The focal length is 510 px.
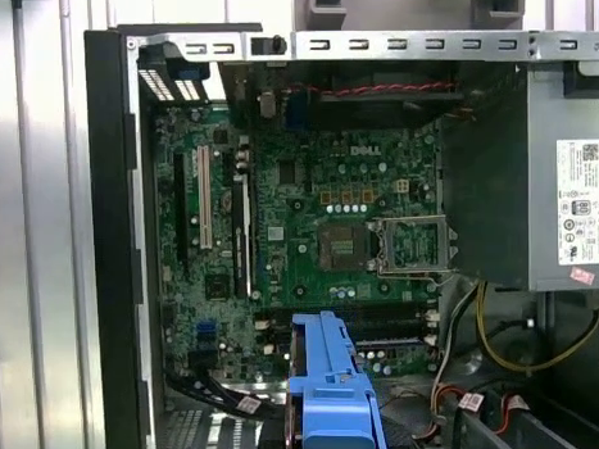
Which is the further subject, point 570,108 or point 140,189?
point 570,108

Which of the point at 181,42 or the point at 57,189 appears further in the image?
the point at 57,189

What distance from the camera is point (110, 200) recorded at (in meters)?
0.279

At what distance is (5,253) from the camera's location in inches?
17.50

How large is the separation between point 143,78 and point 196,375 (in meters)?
0.221

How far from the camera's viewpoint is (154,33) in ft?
0.971

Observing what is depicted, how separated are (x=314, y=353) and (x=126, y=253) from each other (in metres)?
0.140

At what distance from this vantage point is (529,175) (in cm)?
31.6

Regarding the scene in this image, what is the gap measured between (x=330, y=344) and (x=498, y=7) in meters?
0.391

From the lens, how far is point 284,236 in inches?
17.47

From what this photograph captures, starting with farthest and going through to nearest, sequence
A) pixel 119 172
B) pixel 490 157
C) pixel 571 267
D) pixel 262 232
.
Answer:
1. pixel 262 232
2. pixel 490 157
3. pixel 571 267
4. pixel 119 172

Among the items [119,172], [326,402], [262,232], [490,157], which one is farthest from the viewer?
[262,232]

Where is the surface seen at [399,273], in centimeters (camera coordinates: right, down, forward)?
(8.9, 4.4, 45.1)

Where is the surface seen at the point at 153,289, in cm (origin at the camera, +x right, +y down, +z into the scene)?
(-9.9, 4.4, 34.2)

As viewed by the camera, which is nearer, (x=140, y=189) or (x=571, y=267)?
(x=140, y=189)

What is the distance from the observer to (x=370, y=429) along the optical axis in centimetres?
12.3

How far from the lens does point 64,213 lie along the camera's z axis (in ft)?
1.471

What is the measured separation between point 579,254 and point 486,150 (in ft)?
0.326

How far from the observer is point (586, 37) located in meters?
0.304

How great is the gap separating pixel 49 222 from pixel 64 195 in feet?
0.090

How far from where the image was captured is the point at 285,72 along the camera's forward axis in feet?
1.023

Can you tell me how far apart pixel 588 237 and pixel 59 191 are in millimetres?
415

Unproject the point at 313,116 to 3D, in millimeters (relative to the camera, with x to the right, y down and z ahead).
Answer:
(9, -73, 348)
